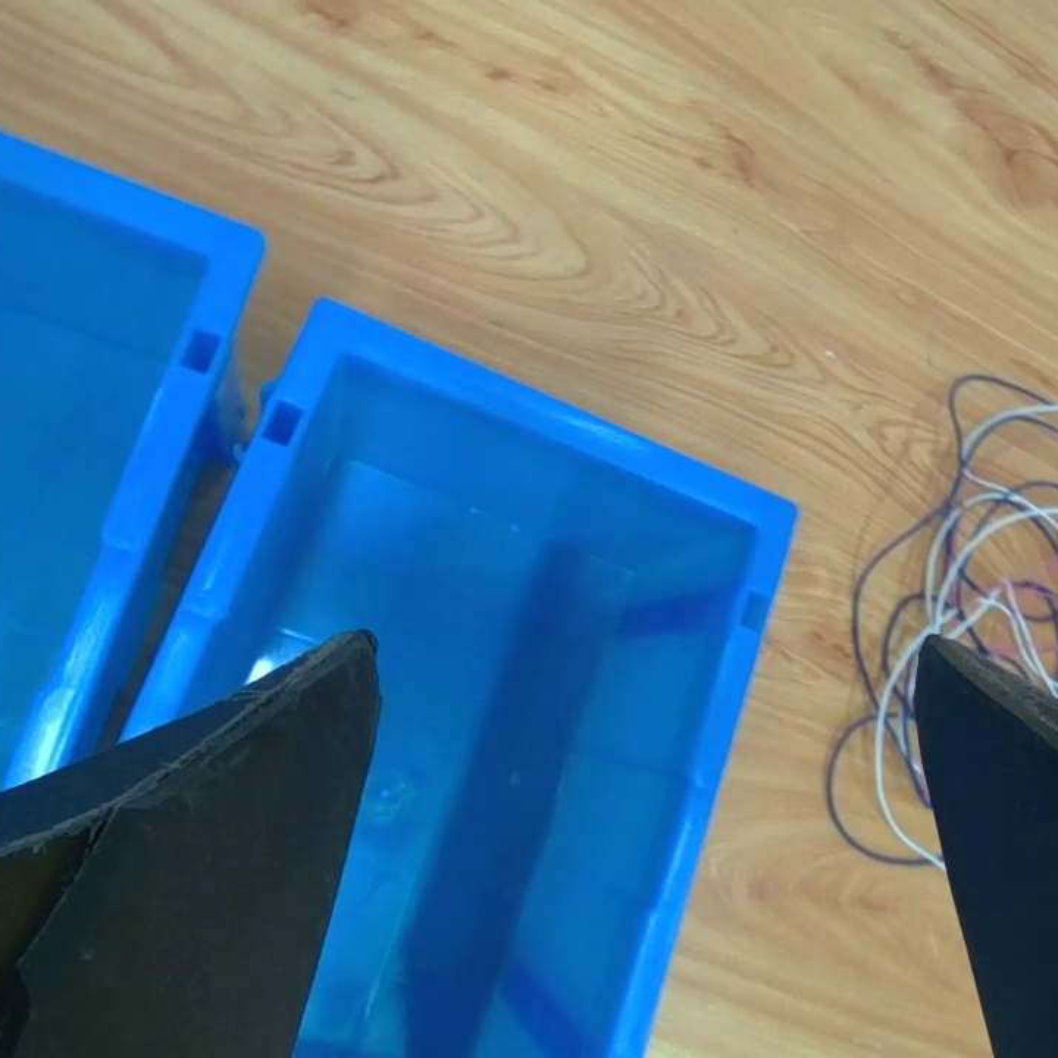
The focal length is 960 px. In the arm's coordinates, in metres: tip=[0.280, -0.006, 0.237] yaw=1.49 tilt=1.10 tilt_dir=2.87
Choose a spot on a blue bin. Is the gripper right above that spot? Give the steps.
Blue bin: pixel (457, 519)
Going straight down, the gripper lands at: (439, 694)
Error right in the image ≈ 0.003 m
Error up in the image ≈ 0.066 m
Image right, in the arm's axes = (cos(yaw), sin(yaw)) = (cos(1.49), sin(1.49)) = (0.081, 0.997)
Image up, in the arm's axes = (-sin(yaw), cos(yaw)) = (-0.997, 0.081)
Move = error right × image right + error up × image up = 0.003 × (0.081, 0.997) + 0.066 × (-0.997, 0.081) = (-0.066, 0.008) m
New position = tip + move = (0.280, -0.006) + (-0.066, 0.008) = (0.214, 0.002) m
Distance to move = √((-0.066)² + 0.008²) = 0.066 m
Lined up (within 0.02 m)? 0.066 ≥ 0.02, so no
